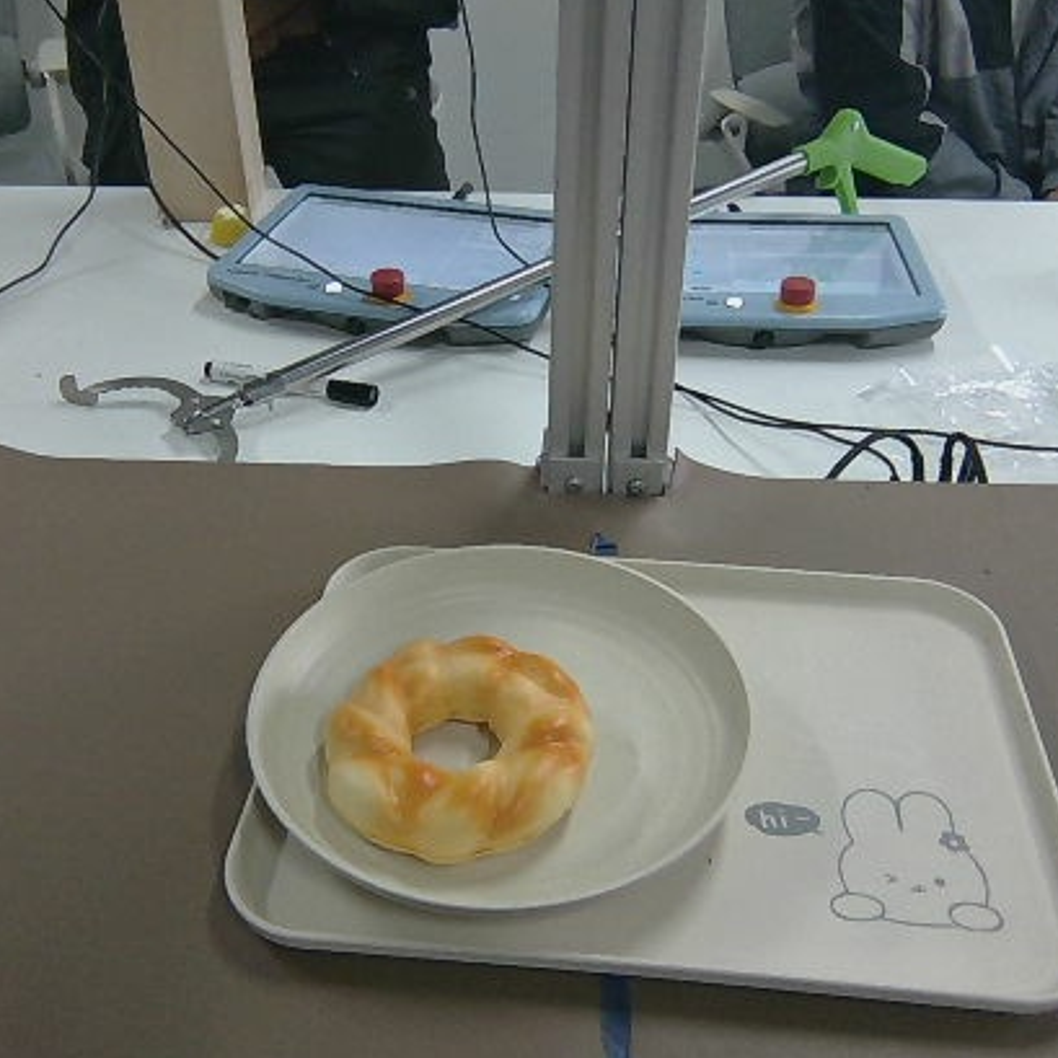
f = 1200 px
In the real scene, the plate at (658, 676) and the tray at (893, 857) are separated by 12.0 cm, point to point.
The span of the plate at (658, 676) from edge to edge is 19.5 cm.
